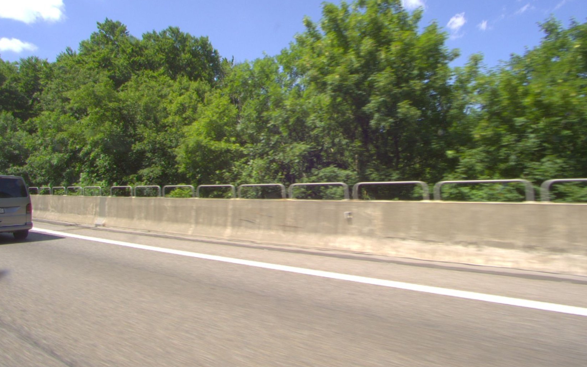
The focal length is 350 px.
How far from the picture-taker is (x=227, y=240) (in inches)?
399

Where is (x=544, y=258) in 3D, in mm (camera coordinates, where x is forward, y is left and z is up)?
(5943, -4374, -1258)

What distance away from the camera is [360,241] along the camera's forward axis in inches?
313

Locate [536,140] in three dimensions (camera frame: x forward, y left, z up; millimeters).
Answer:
(10021, -7121, 1214)

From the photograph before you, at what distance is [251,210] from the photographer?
10.0 meters

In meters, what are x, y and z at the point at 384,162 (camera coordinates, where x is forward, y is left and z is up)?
(15.29, -4.01, 0.89)

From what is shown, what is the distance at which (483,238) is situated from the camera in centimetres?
656

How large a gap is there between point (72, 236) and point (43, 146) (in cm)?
2688

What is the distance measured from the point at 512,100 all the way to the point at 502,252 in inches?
268

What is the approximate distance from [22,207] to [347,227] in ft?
31.1

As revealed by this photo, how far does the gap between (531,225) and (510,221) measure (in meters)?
0.33

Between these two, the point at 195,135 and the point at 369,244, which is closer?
the point at 369,244

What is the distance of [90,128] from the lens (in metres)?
28.9

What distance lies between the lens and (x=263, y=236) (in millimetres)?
9591

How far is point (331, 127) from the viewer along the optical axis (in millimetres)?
15635

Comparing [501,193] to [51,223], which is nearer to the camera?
[501,193]

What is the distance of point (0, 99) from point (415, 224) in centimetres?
5787

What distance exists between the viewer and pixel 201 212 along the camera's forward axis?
11.3m

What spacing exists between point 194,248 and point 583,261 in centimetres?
814

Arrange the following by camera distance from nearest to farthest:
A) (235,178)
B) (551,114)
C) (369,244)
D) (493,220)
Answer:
(493,220) < (369,244) < (551,114) < (235,178)

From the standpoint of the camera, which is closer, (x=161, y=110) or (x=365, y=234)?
(x=365, y=234)

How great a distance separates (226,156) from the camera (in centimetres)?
2094

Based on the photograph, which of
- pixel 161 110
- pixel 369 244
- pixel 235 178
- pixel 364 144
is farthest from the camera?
pixel 161 110
